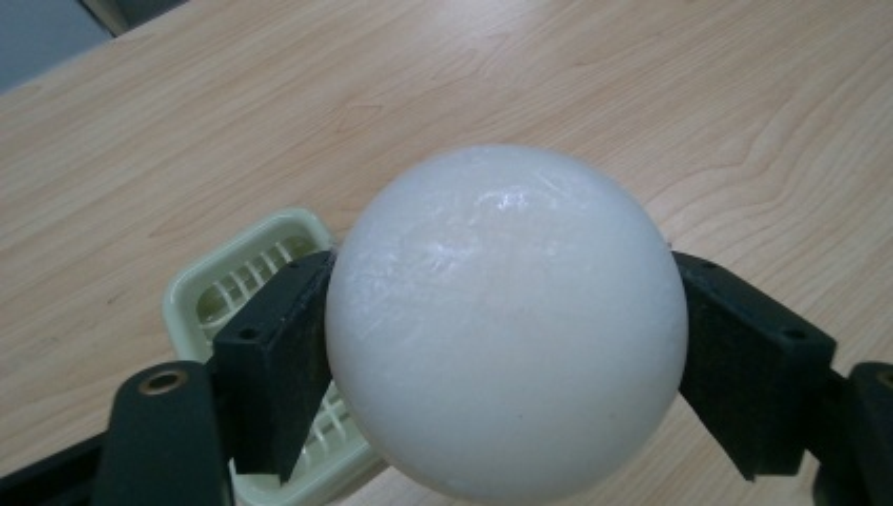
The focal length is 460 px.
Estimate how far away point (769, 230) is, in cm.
22.9
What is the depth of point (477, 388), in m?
0.07
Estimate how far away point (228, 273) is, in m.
0.22
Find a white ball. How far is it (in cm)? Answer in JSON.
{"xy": [506, 321], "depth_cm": 6.8}
